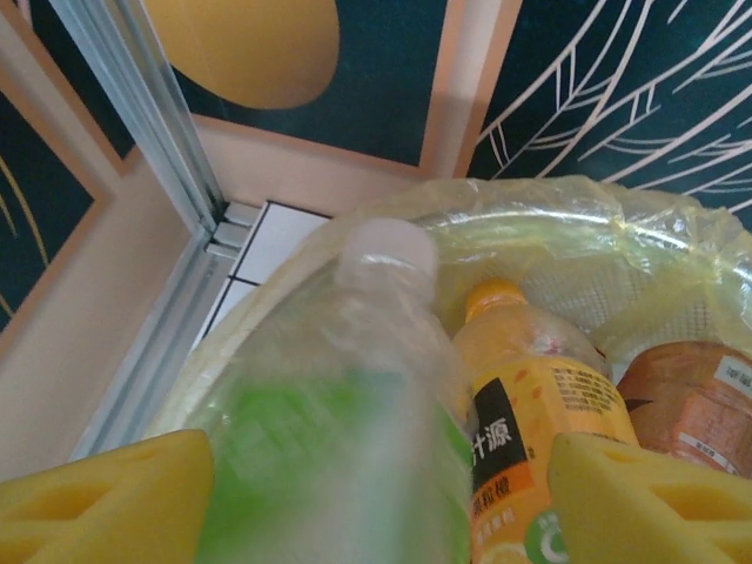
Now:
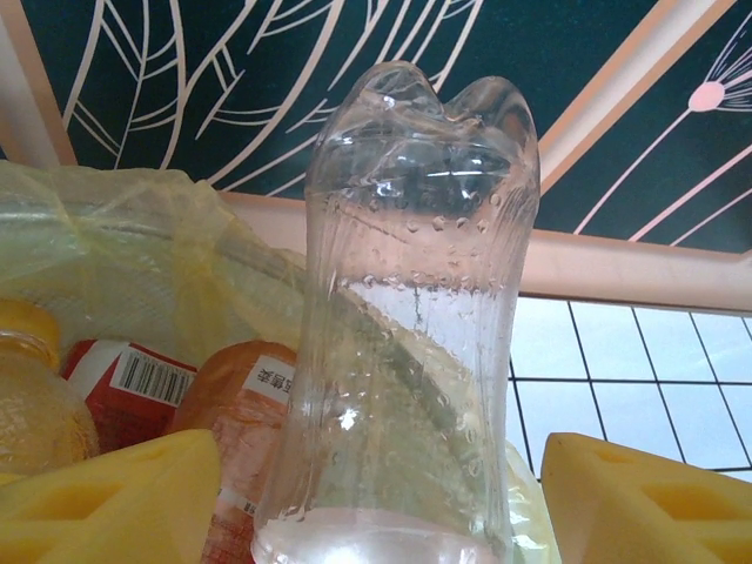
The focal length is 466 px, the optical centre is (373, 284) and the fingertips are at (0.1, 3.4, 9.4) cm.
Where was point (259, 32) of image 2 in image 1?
[695, 74]
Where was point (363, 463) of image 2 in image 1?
out of view
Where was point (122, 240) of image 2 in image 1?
[643, 244]
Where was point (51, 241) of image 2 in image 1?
[597, 237]
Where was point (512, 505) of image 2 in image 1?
out of view
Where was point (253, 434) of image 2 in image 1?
[731, 417]
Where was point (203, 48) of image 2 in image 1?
[632, 87]
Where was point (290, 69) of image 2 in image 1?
[707, 107]
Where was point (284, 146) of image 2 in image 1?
[659, 174]
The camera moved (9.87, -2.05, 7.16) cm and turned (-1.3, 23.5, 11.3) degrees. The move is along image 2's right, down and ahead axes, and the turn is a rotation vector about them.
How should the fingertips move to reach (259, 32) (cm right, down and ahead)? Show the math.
Match in image 1: (695, 74)
Lens distortion: small
Corrected for the turn = (695, 74) rotated by (1.3, -23.5, -11.3) degrees = (429, 60)
Parallax in x = 429 - 259 = 170 px
Pixels from centre = 429 - 373 = 56 px
Depth = (focal length · move right - pixels from centre · move ahead) / parallax = (466 · 9.87 - 56 · 7.16) / 170 = (4599.42 - 400.96) / 170 = 4198.46 / 170 = 24.7 cm
Right of the camera ≈ -6.1 cm
Down from the camera ≈ -13.5 cm
Offset = (right, down, depth) - fingertips = (-6.1, -13.5, 24.7) - (0.1, 3.4, 9.4) = (-6.2, -16.9, 15.3) cm
Would the fingertips close on that exact spot? no
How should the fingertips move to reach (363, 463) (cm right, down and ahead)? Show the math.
Match in image 1: out of view, so can't triangulate
Depth by eye ≈ 10.8 cm
Right of the camera = (x - centre x) · depth / focal length = (363 - 373) · 10.8 / 466 = -0.2 cm
Down from the camera = (y - centre y) · depth / focal length = (463 - 284) · 10.8 / 466 = 4.1 cm
Offset = (right, down, depth) - fingertips = (-0.2, 4.1, 10.8) - (0.1, 3.4, 9.4) = (-0.3, 0.7, 1.4) cm
Would the fingertips close on that exact spot? maybe
